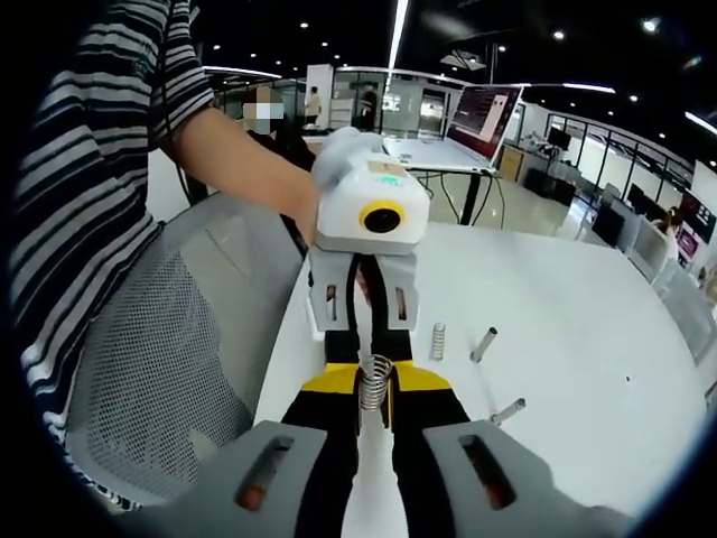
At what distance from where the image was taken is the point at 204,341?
0.207m

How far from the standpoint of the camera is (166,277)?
0.181 meters

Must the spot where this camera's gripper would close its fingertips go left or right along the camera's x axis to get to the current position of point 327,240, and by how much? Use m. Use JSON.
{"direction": "left", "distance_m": 0.031}

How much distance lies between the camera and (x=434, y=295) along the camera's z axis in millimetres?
365

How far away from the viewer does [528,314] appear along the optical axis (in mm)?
330

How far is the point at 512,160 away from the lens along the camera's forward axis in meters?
3.874

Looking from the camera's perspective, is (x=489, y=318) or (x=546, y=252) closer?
(x=489, y=318)

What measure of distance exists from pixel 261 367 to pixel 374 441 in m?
0.168

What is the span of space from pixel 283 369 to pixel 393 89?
233.28 inches

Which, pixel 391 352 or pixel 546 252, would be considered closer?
pixel 391 352

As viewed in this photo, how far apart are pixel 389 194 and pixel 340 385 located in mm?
103

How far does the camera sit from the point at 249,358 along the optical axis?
25.6cm

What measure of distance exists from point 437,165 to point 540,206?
410.3cm

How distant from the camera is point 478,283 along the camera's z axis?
1.290 ft

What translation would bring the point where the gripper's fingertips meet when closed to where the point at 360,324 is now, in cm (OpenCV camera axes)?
(-1.4, 1.8, 18.9)

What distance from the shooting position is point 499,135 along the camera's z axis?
0.450 metres

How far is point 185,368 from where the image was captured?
0.169 meters

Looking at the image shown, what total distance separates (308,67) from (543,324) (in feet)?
19.975

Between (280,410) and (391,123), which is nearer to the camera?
(280,410)

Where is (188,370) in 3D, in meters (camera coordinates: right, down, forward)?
(-0.181, 0.106, 0.172)

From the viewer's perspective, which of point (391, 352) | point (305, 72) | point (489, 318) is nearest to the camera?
point (391, 352)

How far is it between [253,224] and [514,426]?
44.2 centimetres

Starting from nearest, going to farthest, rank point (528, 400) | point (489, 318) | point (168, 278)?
point (168, 278)
point (528, 400)
point (489, 318)

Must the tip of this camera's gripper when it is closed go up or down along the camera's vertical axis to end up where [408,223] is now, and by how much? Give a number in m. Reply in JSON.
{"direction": "up", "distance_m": 0.089}

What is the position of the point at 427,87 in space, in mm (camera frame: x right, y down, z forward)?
(1389, -4117, 4246)

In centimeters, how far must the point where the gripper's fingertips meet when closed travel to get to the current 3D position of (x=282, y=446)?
8.0

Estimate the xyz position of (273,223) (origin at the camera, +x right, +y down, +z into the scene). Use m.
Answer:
(-0.154, -0.069, 0.367)
